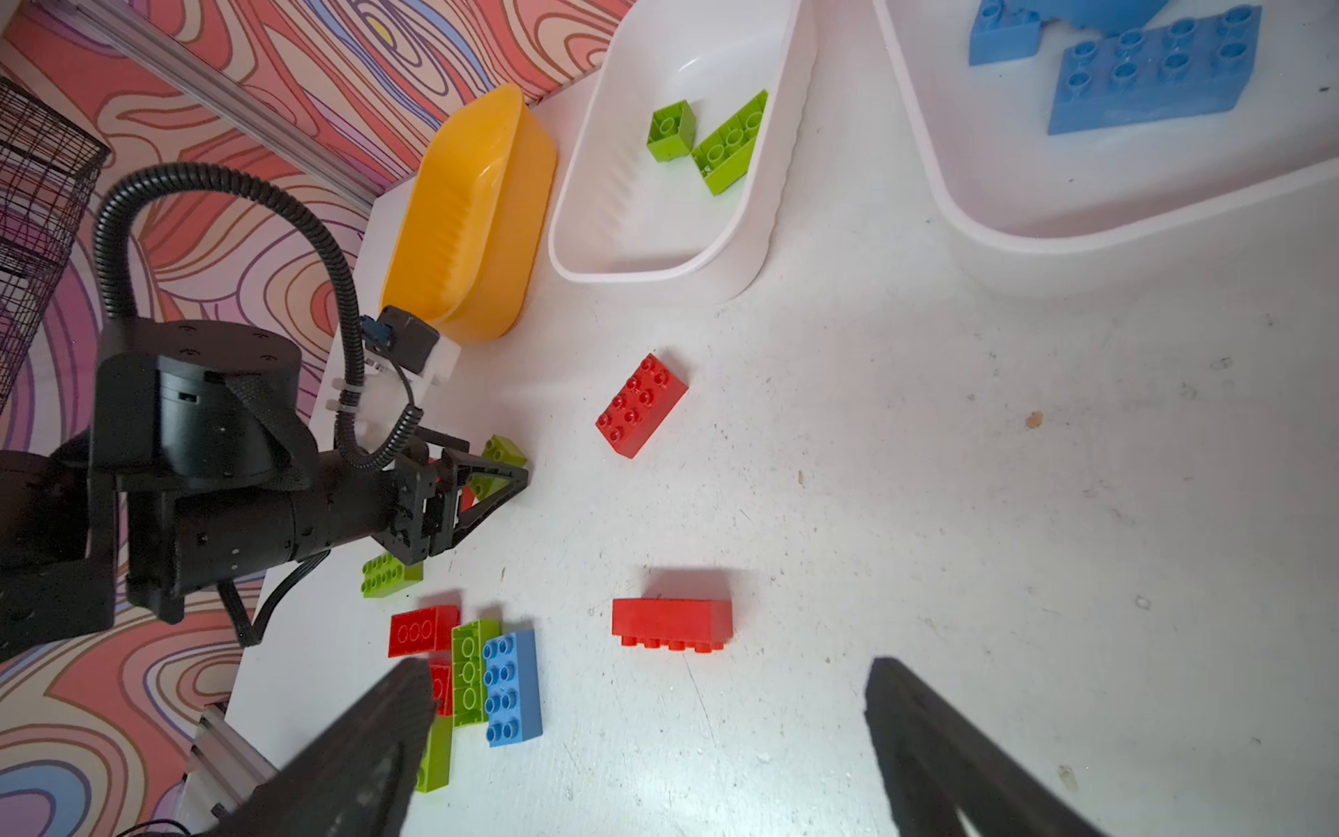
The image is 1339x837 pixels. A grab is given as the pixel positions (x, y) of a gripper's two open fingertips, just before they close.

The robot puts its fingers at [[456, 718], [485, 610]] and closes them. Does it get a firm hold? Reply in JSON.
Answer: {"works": true}

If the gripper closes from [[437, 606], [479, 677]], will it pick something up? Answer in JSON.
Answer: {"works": false, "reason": "too_narrow"}

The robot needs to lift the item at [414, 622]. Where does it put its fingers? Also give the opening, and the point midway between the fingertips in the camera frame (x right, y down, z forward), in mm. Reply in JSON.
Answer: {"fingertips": [[470, 729], [479, 614]], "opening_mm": 74, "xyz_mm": [-129, 182, 361]}

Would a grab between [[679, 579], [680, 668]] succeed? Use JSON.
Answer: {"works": true}

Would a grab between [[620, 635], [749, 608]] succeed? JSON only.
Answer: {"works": true}

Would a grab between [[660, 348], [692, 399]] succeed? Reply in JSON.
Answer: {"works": false, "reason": "blocked"}

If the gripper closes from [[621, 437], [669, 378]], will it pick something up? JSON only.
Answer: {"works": false, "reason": "too_narrow"}

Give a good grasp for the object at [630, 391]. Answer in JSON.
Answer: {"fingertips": [[616, 384], [676, 437]]}

